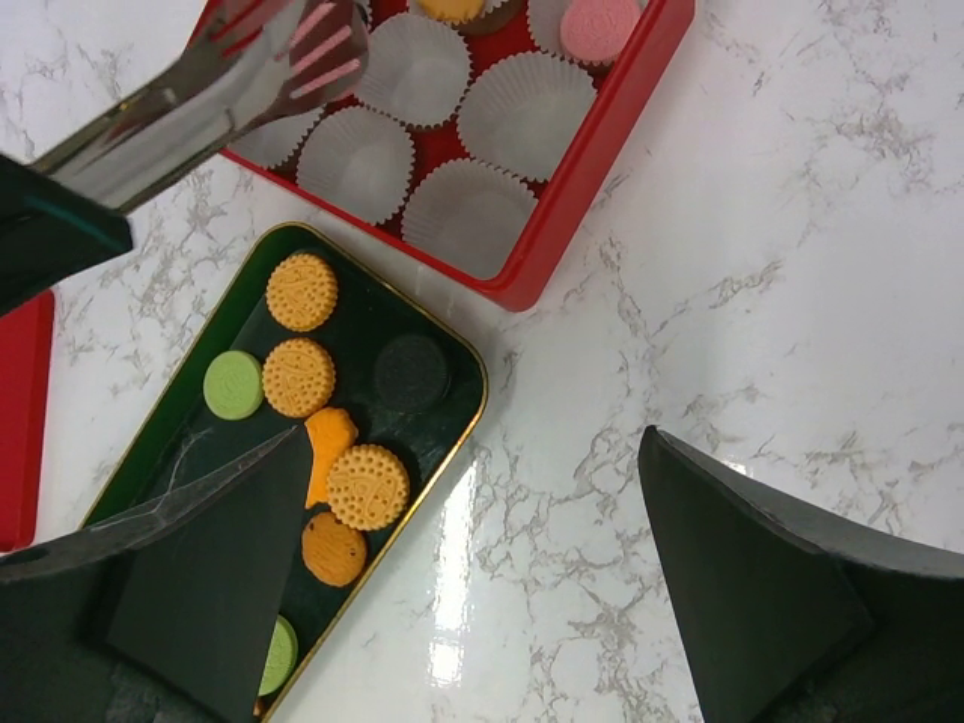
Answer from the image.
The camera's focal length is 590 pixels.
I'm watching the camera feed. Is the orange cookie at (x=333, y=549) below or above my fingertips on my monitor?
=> below
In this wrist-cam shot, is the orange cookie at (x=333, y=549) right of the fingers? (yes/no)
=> no
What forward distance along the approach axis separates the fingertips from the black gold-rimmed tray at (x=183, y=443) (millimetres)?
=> 133 mm
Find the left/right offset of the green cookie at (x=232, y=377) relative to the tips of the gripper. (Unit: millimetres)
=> 154 mm left
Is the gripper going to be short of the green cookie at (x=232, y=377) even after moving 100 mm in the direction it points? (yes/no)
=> yes
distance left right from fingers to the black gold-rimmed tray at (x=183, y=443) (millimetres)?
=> 195 mm left
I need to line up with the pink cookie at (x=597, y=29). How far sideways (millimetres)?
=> 69 mm right
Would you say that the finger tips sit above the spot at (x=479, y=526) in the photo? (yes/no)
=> yes
